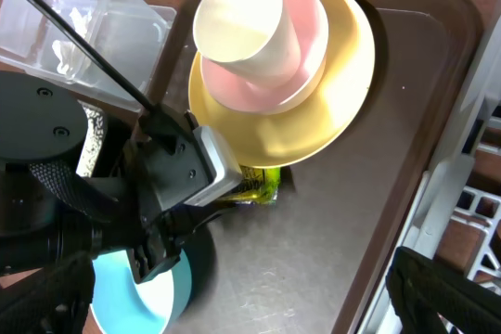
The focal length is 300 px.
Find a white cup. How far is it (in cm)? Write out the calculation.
Pixel: (243, 28)
Edge pixels: (196, 44), (298, 44)
Size in pixels = 298 - 196 = 102 px
Real size ~ 7.9 cm
Distance = focal length * real size / size in pixels = 300 * 7.9 / 102 = 23.2 cm
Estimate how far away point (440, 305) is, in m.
0.07
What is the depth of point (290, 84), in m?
0.25
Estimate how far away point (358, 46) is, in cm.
25.8
